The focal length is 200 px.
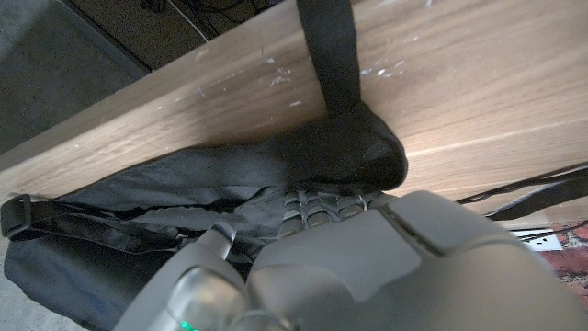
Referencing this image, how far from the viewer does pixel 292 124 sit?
10.0cm

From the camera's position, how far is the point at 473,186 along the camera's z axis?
0.593 ft

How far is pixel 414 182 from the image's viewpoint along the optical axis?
169mm
